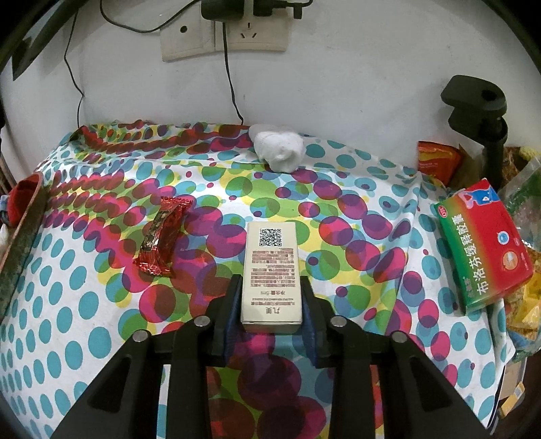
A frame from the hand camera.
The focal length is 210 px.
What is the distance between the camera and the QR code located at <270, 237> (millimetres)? ~118 millimetres
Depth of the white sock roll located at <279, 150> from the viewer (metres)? ~0.181 metres
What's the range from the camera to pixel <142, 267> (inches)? ~5.0 inches
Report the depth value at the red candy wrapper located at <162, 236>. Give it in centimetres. ~13.2 centimetres
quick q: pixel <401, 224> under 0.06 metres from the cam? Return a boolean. false
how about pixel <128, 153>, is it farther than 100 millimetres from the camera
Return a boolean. true
